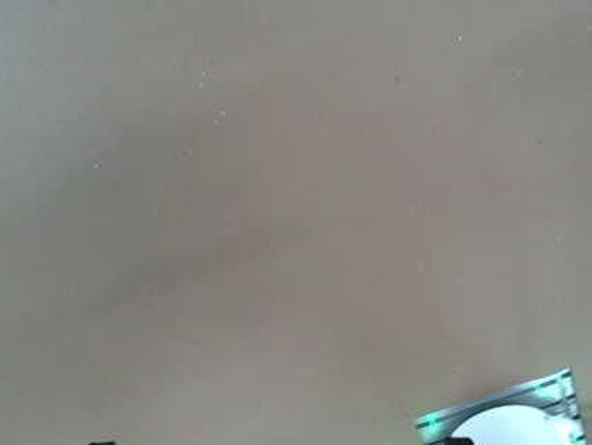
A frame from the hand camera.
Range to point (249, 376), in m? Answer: I'd say 0.623 metres.
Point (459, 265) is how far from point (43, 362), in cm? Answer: About 46.1 centimetres.
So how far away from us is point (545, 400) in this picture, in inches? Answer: Somewhere near 25.9 inches.
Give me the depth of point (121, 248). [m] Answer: Estimated at 0.544 metres.
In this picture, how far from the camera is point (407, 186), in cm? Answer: Depth: 52.2 centimetres.
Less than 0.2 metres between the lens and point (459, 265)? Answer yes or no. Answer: No
